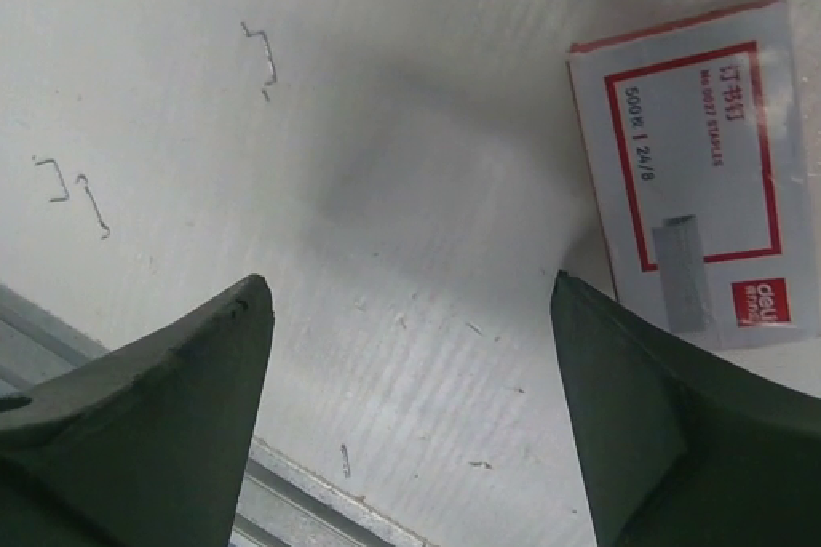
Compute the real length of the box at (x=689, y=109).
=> Roughly 73 millimeters at its longest.
